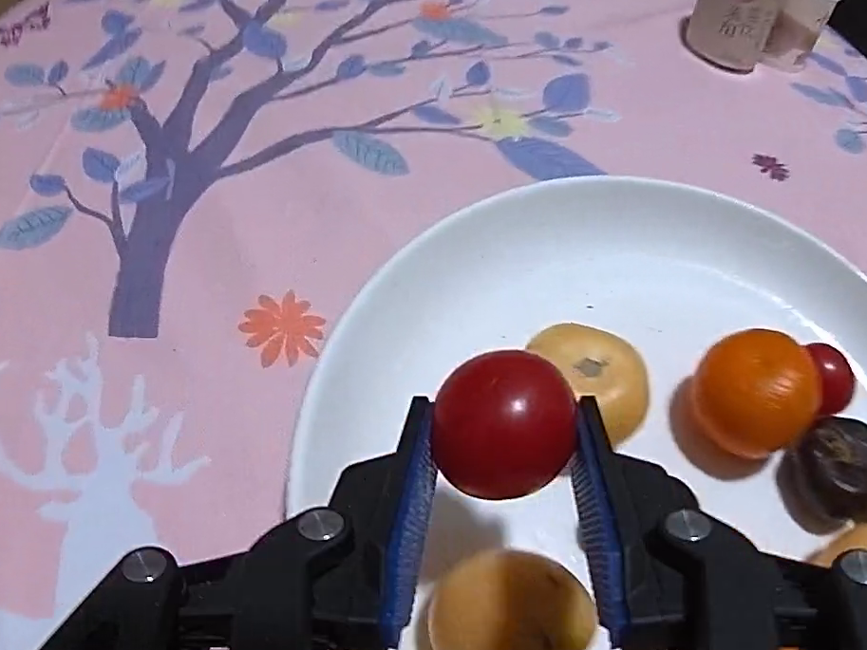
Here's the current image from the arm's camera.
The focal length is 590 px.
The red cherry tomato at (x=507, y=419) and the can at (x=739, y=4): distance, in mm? 408 mm or so.
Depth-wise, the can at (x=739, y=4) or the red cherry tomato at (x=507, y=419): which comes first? It looks like the red cherry tomato is nearer.
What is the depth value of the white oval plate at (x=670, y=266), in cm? Its depth is about 24.5 cm.
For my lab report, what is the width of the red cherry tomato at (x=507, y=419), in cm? The red cherry tomato at (x=507, y=419): about 2.7 cm.
